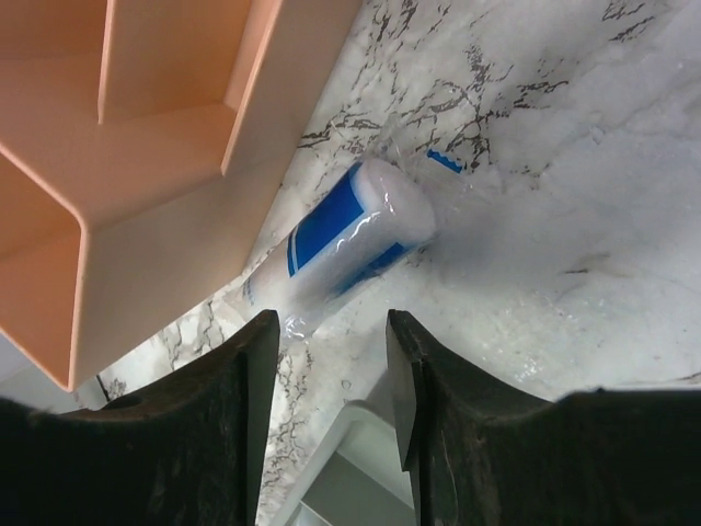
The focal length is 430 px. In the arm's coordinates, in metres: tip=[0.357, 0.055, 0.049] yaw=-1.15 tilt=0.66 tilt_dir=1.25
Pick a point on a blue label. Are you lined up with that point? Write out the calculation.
Blue label: at (336, 213)
Spot straight below the gripper: (348, 303)
Offset right in the picture ≈ 0.000 m
Offset up in the picture ≈ 0.036 m
Picture right, in the arm's axes = (cos(yaw), sin(yaw)) = (cos(-1.15), sin(-1.15)) = (0.408, -0.913)
Picture up, in the arm's axes = (-sin(yaw), cos(yaw)) = (0.913, 0.408)
Move = offset right × picture right + offset up × picture up = 0.000 × (0.408, -0.913) + 0.036 × (0.913, 0.408) = (0.033, 0.015) m
Target = tip + move = (0.357, 0.055) + (0.033, 0.015) = (0.390, 0.070) m
Distance to move = √(0.033² + 0.015²) = 0.036 m
Lined up (within 0.02 m)? 0.036 ≥ 0.02, so no
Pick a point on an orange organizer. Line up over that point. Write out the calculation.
Orange organizer: at (154, 115)
Spot straight below the gripper: (348, 303)
Offset right in the picture ≈ -0.054 m
Offset up in the picture ≈ 0.065 m
Picture right, in the arm's axes = (cos(yaw), sin(yaw)) = (cos(-1.15), sin(-1.15)) = (0.408, -0.913)
Picture up, in the arm's axes = (-sin(yaw), cos(yaw)) = (0.913, 0.408)
Move = offset right × picture right + offset up × picture up = -0.054 × (0.408, -0.913) + 0.065 × (0.913, 0.408) = (0.037, 0.076) m
Target = tip + move = (0.357, 0.055) + (0.037, 0.076) = (0.394, 0.131) m
Distance to move = √(0.037² + 0.076²) = 0.085 m
Already lined up (within 0.02 m)? 0.085 ≥ 0.02, so no
